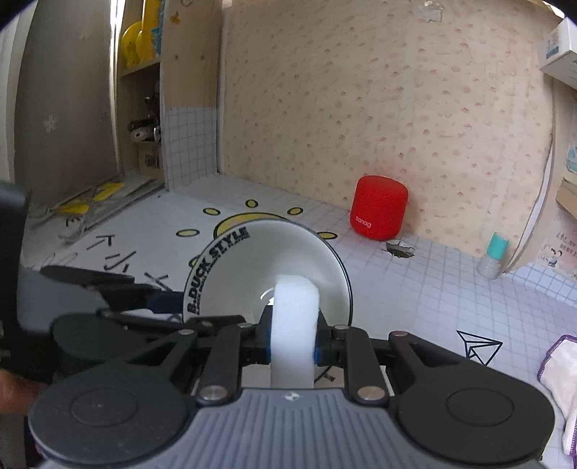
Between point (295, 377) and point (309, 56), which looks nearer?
point (295, 377)

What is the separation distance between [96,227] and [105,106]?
0.345 m

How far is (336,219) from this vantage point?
0.424 m

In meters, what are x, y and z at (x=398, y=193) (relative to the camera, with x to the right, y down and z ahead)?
(0.146, -0.078, 0.343)

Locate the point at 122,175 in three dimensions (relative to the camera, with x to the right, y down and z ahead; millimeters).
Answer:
(-423, -188, 556)

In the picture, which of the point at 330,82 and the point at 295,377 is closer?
the point at 295,377

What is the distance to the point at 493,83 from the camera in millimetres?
231

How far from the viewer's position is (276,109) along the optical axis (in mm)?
434

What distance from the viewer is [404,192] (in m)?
0.347

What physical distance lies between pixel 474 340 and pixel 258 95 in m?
0.505

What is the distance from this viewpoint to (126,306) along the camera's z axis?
6.65 inches

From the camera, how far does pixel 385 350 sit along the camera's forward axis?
0.085m

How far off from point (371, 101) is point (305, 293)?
0.359 meters

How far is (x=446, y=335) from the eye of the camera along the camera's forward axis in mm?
229

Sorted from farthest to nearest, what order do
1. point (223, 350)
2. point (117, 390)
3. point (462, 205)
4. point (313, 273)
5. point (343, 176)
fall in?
point (343, 176) → point (462, 205) → point (313, 273) → point (223, 350) → point (117, 390)

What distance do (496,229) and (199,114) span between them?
0.573 metres

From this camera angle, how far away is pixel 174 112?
0.416m

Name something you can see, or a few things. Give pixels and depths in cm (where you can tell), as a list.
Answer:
- teal-capped bottle [494, 252]: 29.9 cm
- purple-edged cloth [558, 367]
- white sponge [294, 318]: 10.1 cm
- small dark scrap [398, 248]: 36.6 cm
